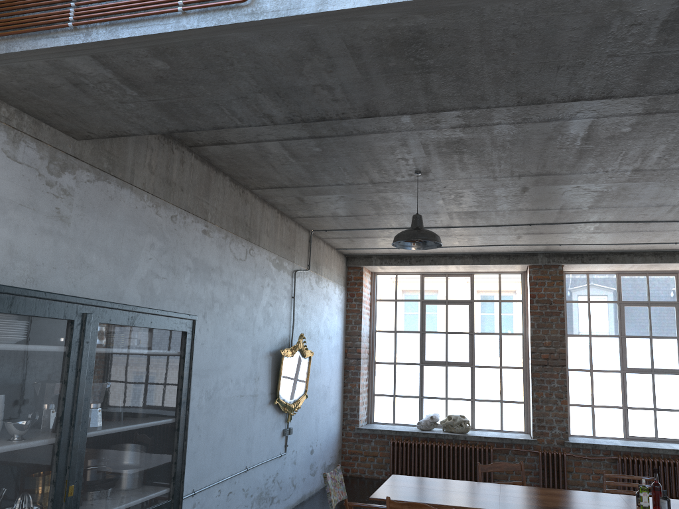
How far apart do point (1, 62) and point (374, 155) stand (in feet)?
10.6

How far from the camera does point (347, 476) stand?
1019 centimetres

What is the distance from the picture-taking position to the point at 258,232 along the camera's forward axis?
6.99m

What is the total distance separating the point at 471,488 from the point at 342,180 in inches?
129

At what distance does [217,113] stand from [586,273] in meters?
8.80

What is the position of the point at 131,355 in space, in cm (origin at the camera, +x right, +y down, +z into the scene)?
(-129, 63, 365)

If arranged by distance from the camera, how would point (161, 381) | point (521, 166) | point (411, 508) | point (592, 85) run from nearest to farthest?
point (592, 85), point (161, 381), point (411, 508), point (521, 166)

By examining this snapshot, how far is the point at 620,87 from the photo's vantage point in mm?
2987

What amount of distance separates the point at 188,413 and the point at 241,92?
234 cm

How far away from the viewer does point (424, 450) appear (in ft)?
32.1

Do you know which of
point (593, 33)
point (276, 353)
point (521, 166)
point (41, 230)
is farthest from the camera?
point (276, 353)

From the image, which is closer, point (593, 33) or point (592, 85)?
point (593, 33)

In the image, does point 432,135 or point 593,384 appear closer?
point 432,135

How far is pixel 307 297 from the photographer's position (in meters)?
8.68

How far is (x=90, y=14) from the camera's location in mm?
2719

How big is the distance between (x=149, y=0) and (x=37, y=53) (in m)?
0.66

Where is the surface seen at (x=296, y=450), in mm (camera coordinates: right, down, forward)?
(-593, 2715, 8148)

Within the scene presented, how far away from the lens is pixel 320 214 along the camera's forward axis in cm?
782

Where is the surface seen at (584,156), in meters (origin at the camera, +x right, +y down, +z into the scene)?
(2.22, -0.89, 5.32)

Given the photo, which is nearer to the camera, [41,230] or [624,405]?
[41,230]

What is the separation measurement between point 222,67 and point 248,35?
35cm

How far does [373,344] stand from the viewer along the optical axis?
11.3 metres

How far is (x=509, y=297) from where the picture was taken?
10.8 meters
